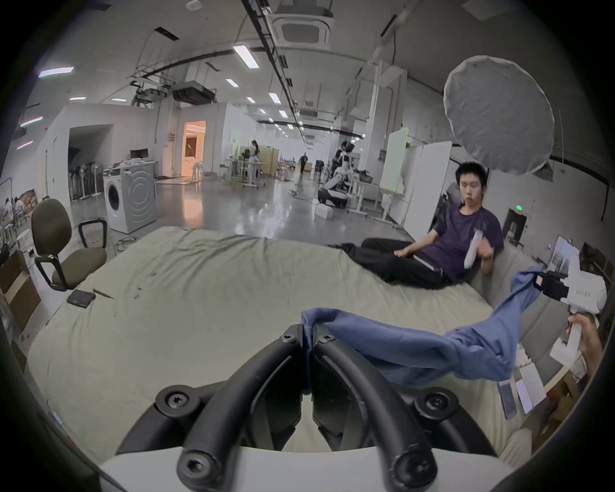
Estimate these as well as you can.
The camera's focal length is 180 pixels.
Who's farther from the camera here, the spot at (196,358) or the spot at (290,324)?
spot at (290,324)
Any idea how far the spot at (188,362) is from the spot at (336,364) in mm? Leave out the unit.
473
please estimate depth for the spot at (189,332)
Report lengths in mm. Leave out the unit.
412
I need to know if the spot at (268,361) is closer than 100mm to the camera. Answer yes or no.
Yes
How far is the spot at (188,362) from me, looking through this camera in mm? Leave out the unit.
332
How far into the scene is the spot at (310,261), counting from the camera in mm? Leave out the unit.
925
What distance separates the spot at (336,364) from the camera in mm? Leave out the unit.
70
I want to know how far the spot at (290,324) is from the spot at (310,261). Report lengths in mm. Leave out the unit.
431
